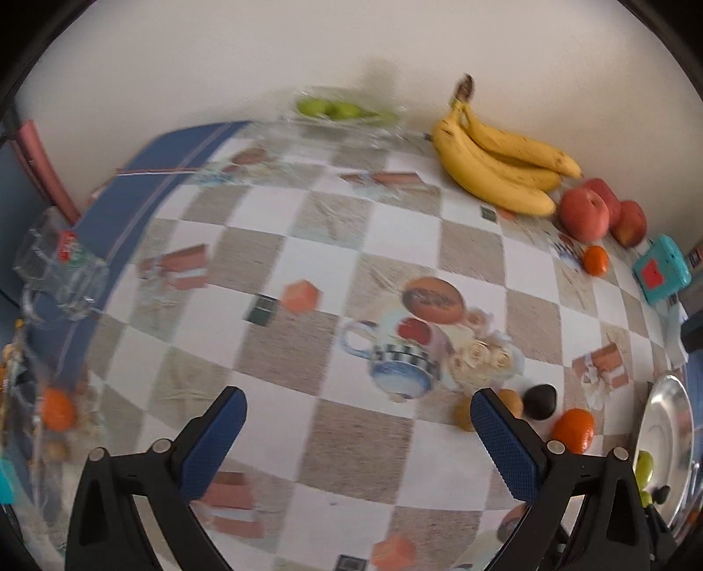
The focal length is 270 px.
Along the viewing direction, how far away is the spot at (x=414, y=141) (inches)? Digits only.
12.6

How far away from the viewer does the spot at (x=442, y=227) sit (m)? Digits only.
0.238

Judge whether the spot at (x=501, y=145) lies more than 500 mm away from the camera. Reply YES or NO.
NO

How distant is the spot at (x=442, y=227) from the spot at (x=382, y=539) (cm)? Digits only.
26.1

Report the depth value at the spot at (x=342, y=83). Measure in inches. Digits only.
11.4

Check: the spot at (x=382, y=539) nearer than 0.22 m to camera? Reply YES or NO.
YES

